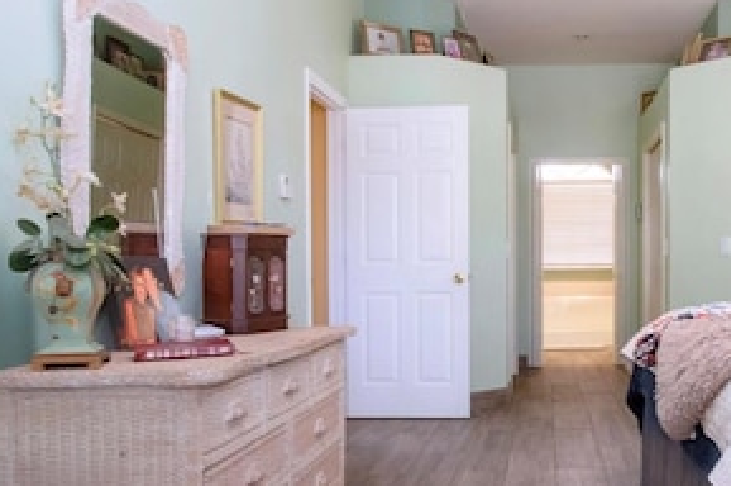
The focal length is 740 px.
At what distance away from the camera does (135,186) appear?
251 centimetres

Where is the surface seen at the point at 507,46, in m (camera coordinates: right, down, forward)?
(1.34, -1.81, 6.76)

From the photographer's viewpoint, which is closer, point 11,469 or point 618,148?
point 11,469

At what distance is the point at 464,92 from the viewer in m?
5.20

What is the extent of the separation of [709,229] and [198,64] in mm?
3740

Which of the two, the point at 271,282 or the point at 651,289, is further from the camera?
the point at 651,289

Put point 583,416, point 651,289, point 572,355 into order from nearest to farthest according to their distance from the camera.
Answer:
point 583,416 → point 651,289 → point 572,355

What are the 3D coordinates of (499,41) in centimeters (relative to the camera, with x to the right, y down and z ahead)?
(124, -182, 662)

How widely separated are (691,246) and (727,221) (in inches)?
13.7

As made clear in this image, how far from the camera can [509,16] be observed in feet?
19.3

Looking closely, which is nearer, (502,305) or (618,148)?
(502,305)

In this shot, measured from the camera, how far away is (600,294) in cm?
944

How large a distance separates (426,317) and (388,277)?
14.8 inches

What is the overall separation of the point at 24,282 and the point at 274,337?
2.65 feet

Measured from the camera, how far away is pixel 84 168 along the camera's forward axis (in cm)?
222

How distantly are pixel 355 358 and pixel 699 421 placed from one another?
136 inches

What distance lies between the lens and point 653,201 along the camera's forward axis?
649 cm

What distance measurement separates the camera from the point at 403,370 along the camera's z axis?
499 centimetres

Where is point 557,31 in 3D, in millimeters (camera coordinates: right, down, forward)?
(1679, -1820, 6232)

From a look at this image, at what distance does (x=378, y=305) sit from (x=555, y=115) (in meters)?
3.39

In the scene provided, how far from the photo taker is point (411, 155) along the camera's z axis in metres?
5.02

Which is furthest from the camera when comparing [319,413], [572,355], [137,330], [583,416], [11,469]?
[572,355]

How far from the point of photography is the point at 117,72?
2.42 metres
